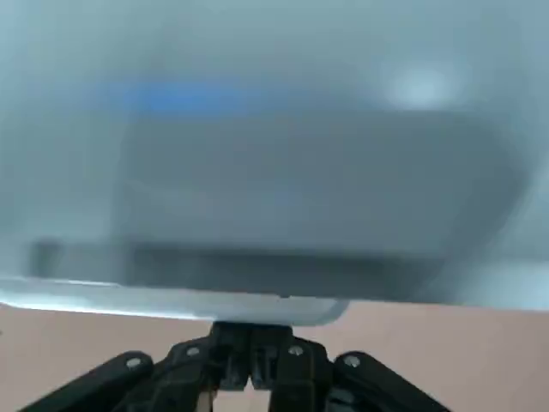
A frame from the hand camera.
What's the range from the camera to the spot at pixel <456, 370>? 40.0 cm
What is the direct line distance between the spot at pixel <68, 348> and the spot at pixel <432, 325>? 48.5 cm
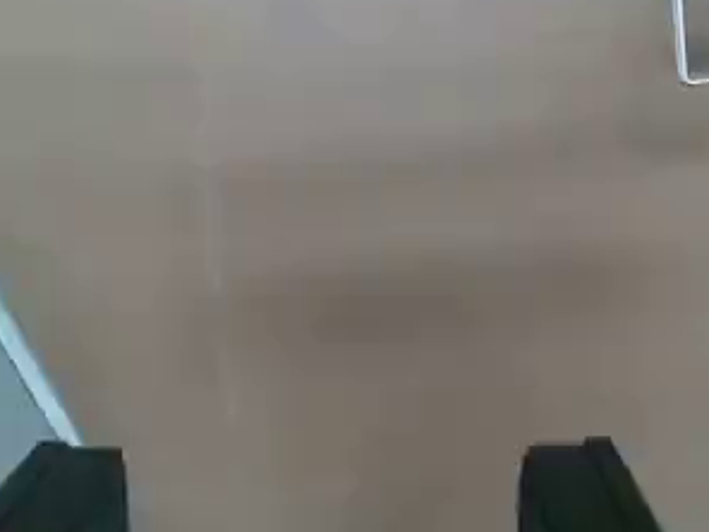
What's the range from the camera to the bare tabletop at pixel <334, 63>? 57.9 cm
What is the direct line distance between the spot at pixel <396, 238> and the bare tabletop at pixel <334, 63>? 12.1 cm
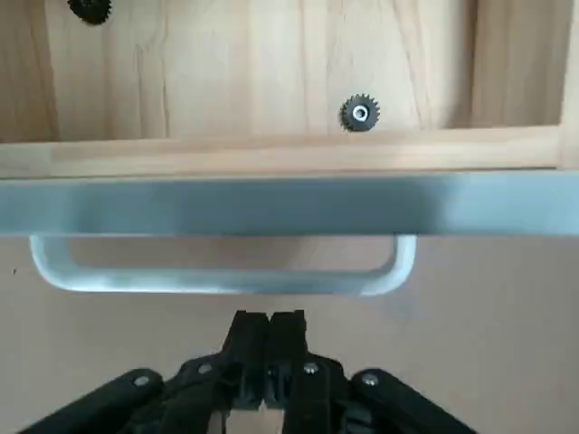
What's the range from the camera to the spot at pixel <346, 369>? 42.0 cm
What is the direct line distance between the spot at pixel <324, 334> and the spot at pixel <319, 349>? 2.1 cm
